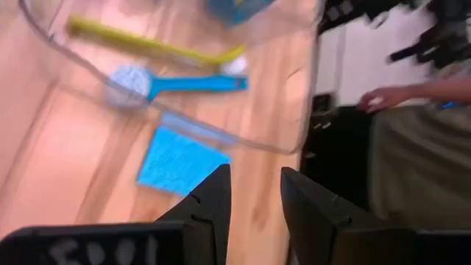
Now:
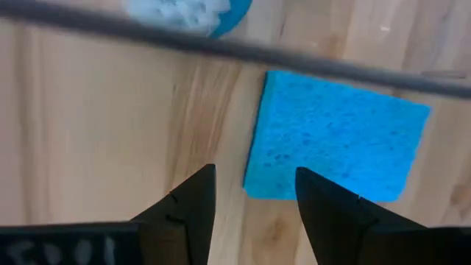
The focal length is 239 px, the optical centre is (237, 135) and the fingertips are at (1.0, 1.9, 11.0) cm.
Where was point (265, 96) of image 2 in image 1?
[153, 139]
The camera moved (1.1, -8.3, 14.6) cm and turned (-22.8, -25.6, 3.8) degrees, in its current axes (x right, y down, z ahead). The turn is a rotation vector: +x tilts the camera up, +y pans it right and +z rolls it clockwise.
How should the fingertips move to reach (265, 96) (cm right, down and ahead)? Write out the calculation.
Match in image 1: (153, 139)
Lens distortion: small
With the camera's turn undone = (153, 139) rotated by (22.8, 25.6, -3.8) degrees = (260, 42)
Parallax in y = 42 − 96 = -54 px
Pixels from centre = 42 − 135 = -93 px
Depth = (focal length × move down − pixels from centre × move ahead) ÷ parallax = (239 × (-8.3) − (-93) × 14.6) ÷ (-54) = (-1983.7 − (-1357.8)) ÷ (-54) = -625.9 ÷ (-54) = 11.6 cm
Right of the camera = (x − centre x) × depth ÷ focal length = (265 − 237) × 11.6 ÷ 239 = 1.4 cm
Down from the camera = (y − centre y) × depth ÷ focal length = (96 − 135) × 11.6 ÷ 239 = -1.9 cm
From the fingertips = (right, down, depth) − fingertips = (1.4, -1.9, 11.6) − (1.0, 1.9, 11.0) = (0.4, -3.8, 0.6) cm
Would the fingertips close on that exact spot? no
